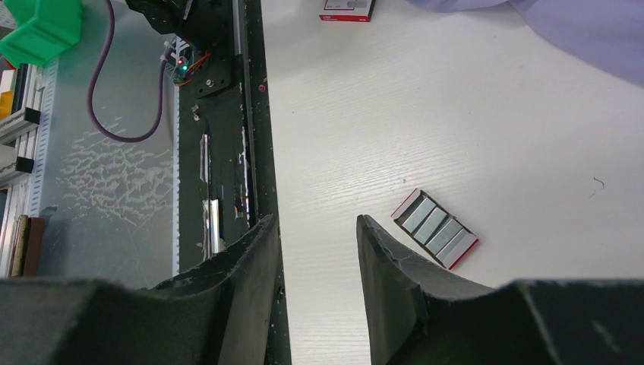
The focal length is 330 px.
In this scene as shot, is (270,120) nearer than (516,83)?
No

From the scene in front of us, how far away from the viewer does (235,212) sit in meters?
0.416

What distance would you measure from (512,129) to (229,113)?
1.129ft

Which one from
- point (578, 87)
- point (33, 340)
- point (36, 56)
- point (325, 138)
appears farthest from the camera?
point (36, 56)

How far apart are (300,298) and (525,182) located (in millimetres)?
250

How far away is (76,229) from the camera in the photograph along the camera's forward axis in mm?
544

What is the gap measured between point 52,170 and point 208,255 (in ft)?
1.410

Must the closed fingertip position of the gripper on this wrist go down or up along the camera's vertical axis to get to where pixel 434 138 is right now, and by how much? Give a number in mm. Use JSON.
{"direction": "up", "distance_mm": 63}

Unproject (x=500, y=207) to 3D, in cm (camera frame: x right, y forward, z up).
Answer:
(16.3, 29.6, -2.2)

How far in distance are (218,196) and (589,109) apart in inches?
15.99

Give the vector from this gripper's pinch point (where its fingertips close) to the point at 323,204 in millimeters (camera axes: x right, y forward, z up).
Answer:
(5, 221, -7)

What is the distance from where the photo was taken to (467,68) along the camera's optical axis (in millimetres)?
335

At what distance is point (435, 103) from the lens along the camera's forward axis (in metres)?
0.341

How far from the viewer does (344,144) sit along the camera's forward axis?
375mm

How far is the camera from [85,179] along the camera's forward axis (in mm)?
563

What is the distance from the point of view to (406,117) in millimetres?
351

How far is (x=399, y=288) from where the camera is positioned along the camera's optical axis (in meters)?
0.069

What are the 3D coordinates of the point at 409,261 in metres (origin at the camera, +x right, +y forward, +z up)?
(0.025, 0.092, -0.022)

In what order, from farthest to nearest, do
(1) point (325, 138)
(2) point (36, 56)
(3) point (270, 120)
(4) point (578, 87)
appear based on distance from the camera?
(2) point (36, 56) → (3) point (270, 120) → (1) point (325, 138) → (4) point (578, 87)

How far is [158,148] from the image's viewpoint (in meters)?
0.500

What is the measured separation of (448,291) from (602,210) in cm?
28.6

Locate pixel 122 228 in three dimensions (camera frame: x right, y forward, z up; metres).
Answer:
(-0.301, 0.496, -0.068)

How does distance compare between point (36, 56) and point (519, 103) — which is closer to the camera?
point (519, 103)

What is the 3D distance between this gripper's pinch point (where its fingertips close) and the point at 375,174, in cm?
21.3

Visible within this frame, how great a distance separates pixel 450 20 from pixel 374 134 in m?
0.149

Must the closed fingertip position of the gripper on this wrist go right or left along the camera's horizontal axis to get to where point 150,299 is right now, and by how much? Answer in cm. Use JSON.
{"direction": "left", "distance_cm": 2.0}

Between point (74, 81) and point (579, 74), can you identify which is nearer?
point (579, 74)
